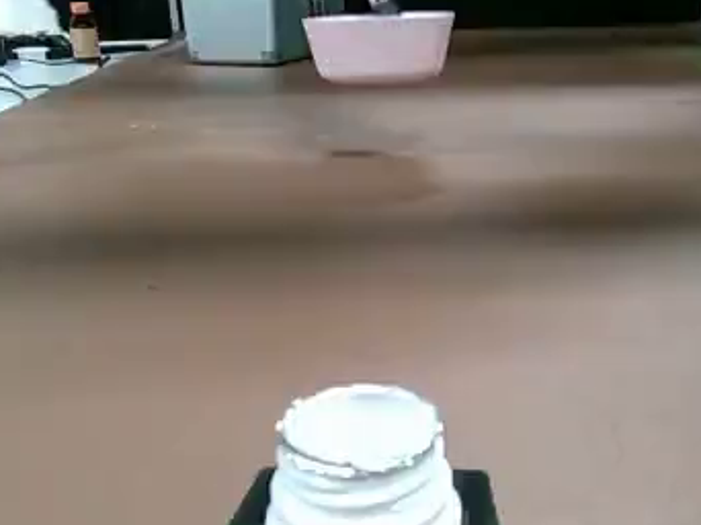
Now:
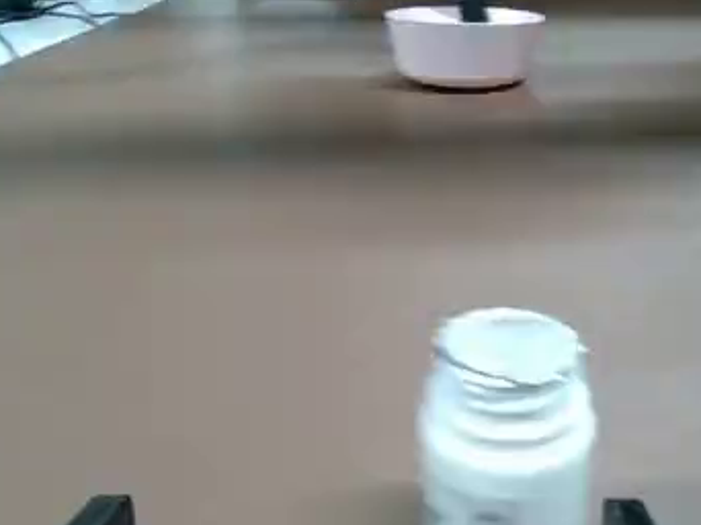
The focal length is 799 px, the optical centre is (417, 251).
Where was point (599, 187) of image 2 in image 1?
[529, 285]
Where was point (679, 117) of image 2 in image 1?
[610, 201]
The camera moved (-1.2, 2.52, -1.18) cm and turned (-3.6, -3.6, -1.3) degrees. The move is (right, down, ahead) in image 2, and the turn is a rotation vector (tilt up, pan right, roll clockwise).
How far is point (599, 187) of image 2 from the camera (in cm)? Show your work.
Same point in image 1: (529, 285)
Lens distortion: small
Without the rotation = (529, 285) rotated by (3.6, 3.6, 1.3) degrees = (580, 238)
Shift in y = 238 - 187 = 51 px
Pixels from centre = 238 - 251 = -13 px
Depth = (focal length * move down - pixels from centre * move ahead) / shift = (799 * 2.52 - (-13) * (-1.18)) / 51 = (2013.48 - 15.34) / 51 = 1998.14 / 51 = 39.2 cm
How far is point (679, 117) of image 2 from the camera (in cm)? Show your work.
Same point in image 1: (610, 201)
Lens distortion: small
Without the rotation = (610, 201) rotated by (3.6, 3.6, 1.3) degrees = (667, 154)
Shift in y = 154 - 117 = 37 px
Pixels from centre = 154 - 251 = -97 px
Depth = (focal length * move down - pixels from centre * move ahead) / shift = (799 * 2.52 - (-97) * (-1.18)) / 37 = (2013.48 - 114.46) / 37 = 1899.02 / 37 = 51.3 cm
